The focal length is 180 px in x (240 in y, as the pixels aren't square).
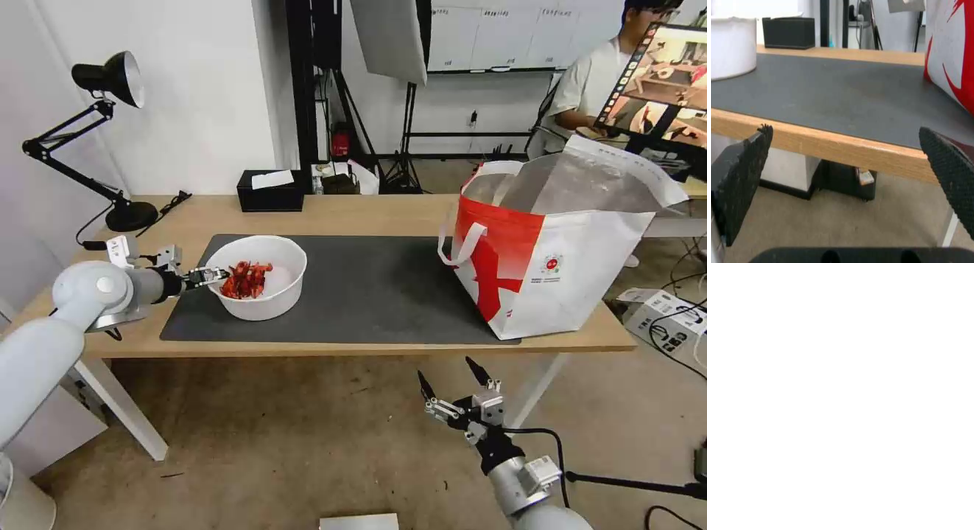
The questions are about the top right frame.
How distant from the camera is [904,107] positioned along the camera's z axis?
0.32 m

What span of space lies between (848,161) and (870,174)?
109.1 centimetres

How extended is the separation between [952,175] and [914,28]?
3129 millimetres

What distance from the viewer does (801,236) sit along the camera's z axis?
1.06 metres

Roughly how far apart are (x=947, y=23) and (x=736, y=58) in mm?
436

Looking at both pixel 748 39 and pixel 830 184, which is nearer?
pixel 748 39

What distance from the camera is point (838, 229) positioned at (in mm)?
1103

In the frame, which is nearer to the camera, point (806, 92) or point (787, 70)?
point (806, 92)

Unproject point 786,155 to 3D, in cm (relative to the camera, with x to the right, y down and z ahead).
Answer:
(-37.5, 12.0, 116.6)

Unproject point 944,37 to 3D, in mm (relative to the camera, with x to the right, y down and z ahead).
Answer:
(168, -117, 298)

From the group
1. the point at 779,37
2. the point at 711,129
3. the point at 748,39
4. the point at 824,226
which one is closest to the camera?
the point at 711,129

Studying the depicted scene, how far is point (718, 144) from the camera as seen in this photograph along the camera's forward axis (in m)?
1.24

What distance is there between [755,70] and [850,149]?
380 mm

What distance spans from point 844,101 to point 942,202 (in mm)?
1255

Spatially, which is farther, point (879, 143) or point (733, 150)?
point (879, 143)

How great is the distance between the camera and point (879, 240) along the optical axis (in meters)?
1.05

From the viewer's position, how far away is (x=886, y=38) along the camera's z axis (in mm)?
2939

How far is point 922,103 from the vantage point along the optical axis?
0.33m

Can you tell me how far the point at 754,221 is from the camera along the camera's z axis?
1118mm

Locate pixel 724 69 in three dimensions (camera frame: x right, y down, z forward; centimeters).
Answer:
(-27.6, -11.0, 39.9)

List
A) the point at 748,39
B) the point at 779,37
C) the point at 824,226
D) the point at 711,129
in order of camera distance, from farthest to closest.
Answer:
the point at 824,226 > the point at 779,37 > the point at 748,39 > the point at 711,129

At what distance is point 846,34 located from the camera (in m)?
1.49

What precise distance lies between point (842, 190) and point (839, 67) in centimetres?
86.1
